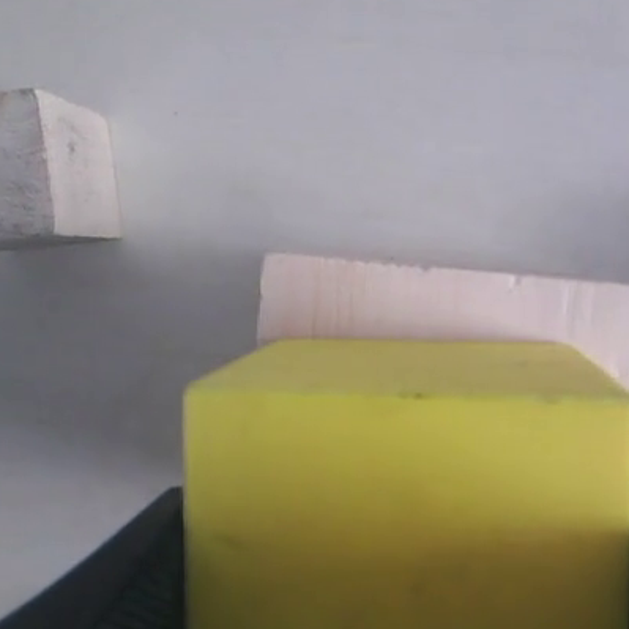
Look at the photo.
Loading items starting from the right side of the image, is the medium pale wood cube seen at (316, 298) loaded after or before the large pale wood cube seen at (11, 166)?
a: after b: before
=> b
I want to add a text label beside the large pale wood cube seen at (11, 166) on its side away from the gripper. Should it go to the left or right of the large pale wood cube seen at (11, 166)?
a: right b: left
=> b
